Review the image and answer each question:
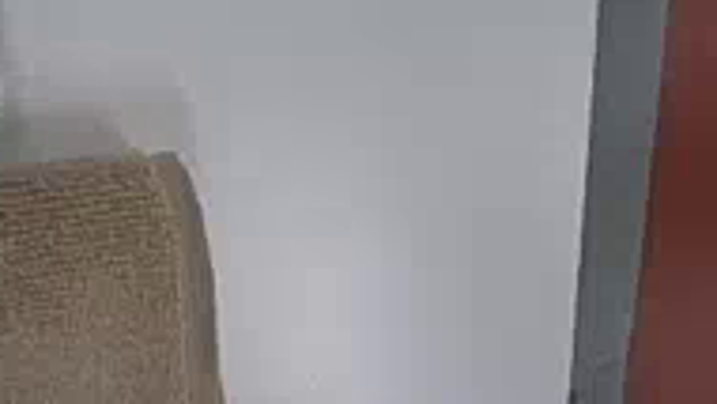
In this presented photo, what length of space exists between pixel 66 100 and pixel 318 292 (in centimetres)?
11.4

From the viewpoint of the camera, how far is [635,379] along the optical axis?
235.5 centimetres

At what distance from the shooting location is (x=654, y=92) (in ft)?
6.697

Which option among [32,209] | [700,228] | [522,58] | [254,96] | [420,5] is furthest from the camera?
[700,228]

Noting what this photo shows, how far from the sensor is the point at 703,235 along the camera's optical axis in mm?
2423

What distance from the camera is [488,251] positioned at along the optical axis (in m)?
0.346

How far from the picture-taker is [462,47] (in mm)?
306

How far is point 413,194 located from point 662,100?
1.921 m

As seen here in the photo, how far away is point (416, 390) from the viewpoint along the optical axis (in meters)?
0.337

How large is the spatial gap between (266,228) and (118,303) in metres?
0.068

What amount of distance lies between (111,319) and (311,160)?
9.1 centimetres

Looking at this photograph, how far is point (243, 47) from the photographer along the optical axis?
0.244 meters

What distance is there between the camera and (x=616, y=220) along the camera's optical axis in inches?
81.48

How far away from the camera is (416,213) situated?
1.020 ft

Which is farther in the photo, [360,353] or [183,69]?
[360,353]

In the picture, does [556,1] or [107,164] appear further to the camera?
[556,1]

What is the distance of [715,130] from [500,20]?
219.0 centimetres

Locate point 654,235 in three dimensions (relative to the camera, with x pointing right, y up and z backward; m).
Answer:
(0.780, -0.095, -2.220)

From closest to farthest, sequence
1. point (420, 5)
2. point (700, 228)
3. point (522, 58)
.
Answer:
point (420, 5), point (522, 58), point (700, 228)

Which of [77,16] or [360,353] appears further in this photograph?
[360,353]

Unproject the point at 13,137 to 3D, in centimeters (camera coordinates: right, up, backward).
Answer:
(-8.7, 1.6, -20.3)

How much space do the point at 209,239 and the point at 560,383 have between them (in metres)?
0.234

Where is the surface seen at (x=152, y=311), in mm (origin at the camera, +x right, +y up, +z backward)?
(-55, -29, -214)
